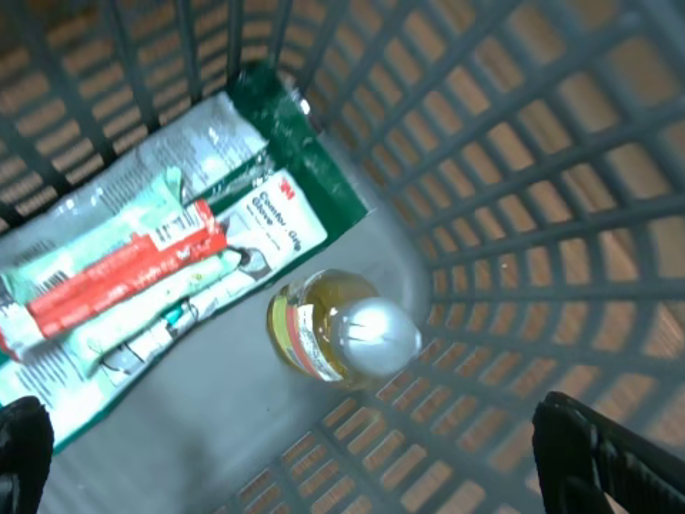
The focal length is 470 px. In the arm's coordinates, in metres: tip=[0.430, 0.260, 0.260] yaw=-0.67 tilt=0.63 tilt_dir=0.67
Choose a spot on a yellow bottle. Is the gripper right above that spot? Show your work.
Yellow bottle: at (344, 336)
Going straight down, the gripper lands at: (235, 355)
Error right in the picture ≈ 0.034 m
Error up in the picture ≈ 0.017 m
Picture right, in the arm's axes = (cos(yaw), sin(yaw)) = (cos(-0.67), sin(-0.67)) = (0.784, -0.621)
Picture up, in the arm's axes = (-sin(yaw), cos(yaw)) = (0.621, 0.784)
Move = error right · picture right + error up · picture up = 0.034 · (0.784, -0.621) + 0.017 · (0.621, 0.784) = (0.037, -0.008) m
New position = tip + move = (0.430, 0.260) + (0.037, -0.008) = (0.467, 0.252) m
Distance to move = √(0.037² + (-0.008)²) = 0.038 m
Lined up (within 0.02 m)? 0.038 ≥ 0.02, so no
